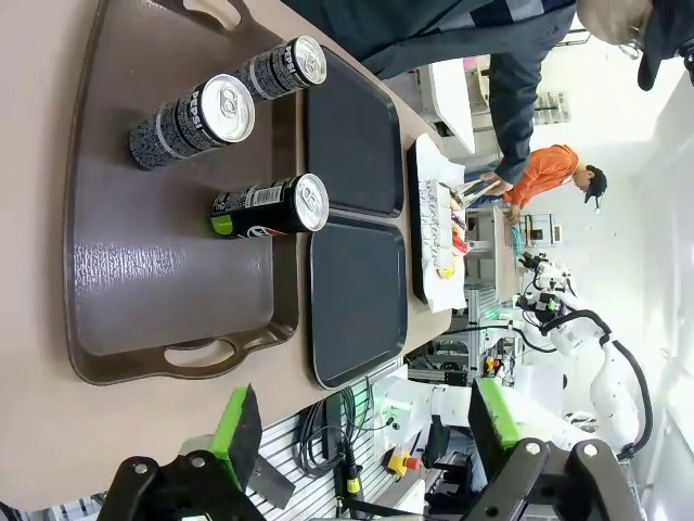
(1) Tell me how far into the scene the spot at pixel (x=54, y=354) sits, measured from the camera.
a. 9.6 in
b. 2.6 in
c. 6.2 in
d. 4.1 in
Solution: a
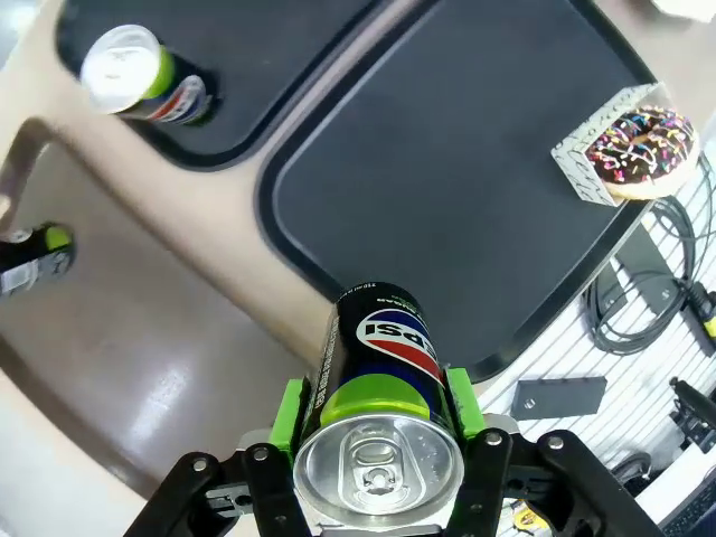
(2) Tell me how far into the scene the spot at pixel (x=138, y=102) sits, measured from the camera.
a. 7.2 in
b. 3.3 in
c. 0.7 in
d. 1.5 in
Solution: a
